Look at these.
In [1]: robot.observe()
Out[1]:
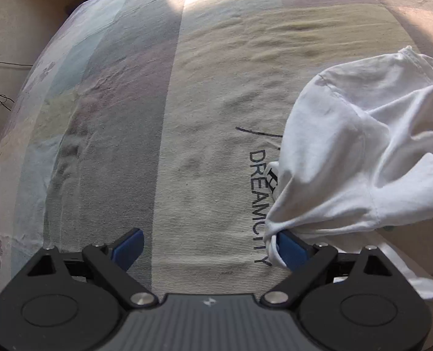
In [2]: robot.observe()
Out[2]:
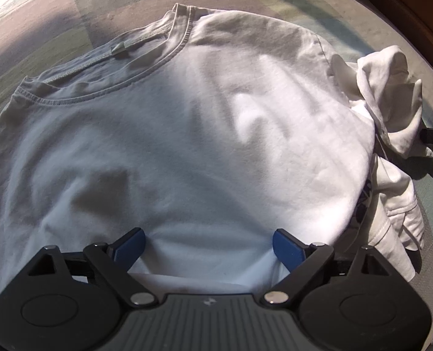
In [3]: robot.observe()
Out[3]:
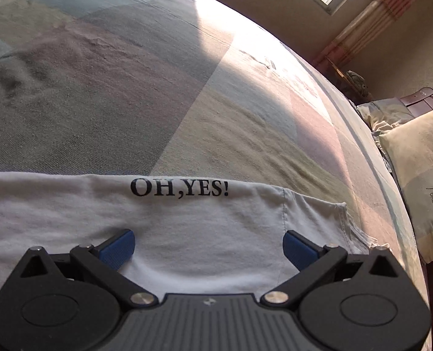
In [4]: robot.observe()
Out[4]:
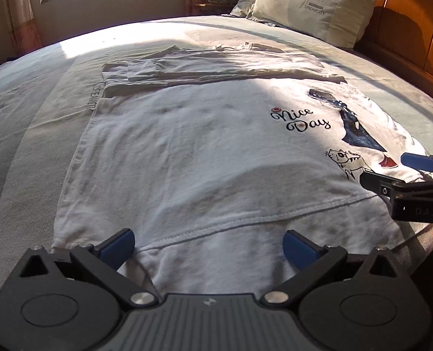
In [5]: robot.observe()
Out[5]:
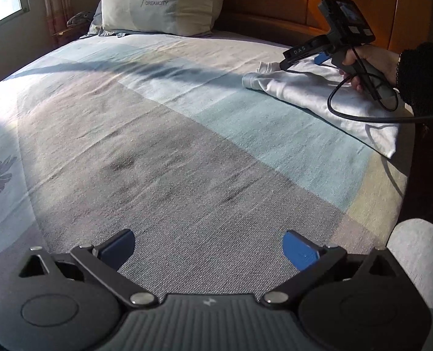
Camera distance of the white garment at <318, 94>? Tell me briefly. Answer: Estimated at 0.318 metres.
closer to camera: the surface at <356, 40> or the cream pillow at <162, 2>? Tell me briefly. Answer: That's the surface at <356, 40>.
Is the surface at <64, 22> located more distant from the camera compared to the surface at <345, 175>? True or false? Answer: true
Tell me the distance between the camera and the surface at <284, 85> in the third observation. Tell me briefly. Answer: Roughly 0.496 metres from the viewpoint.
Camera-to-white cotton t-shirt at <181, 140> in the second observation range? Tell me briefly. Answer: Its depth is about 0.169 metres.
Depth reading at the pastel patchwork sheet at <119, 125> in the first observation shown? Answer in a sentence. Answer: The pastel patchwork sheet at <119, 125> in the first observation shown sits about 0.281 metres away.
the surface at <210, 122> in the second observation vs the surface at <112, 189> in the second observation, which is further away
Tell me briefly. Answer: It's the surface at <210, 122> in the second observation.
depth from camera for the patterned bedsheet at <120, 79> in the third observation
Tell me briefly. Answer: Around 0.218 metres.
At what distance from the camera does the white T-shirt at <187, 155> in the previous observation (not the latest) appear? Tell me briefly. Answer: Roughly 0.211 metres.
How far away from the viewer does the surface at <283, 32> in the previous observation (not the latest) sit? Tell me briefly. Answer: Depth: 0.792 metres.
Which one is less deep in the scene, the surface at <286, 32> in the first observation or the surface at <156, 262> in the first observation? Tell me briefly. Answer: The surface at <156, 262> in the first observation is closest.
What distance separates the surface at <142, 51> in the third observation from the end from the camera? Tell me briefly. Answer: 0.269 metres or so.
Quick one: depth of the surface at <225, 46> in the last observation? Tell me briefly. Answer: Somewhere near 0.553 metres.
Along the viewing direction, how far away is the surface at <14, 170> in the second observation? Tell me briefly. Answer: It's about 0.141 metres away.
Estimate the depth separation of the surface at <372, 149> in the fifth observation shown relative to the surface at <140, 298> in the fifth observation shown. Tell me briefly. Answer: It's 0.203 metres deeper.
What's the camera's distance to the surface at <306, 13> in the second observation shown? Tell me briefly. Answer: It's roughly 0.266 metres from the lens.
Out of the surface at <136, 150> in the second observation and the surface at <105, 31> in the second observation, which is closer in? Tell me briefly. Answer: Should be the surface at <136, 150> in the second observation.
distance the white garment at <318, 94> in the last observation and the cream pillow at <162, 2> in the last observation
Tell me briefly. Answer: Around 0.633 metres, point to point.
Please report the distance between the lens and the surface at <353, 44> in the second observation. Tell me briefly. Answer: 0.261 metres, roughly.
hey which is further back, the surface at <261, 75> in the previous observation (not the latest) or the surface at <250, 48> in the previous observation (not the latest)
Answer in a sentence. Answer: That's the surface at <250, 48> in the previous observation (not the latest).
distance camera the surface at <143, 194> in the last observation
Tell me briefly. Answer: Somewhere near 0.224 metres.
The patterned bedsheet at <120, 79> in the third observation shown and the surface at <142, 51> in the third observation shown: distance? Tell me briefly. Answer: I get 0.084 metres.
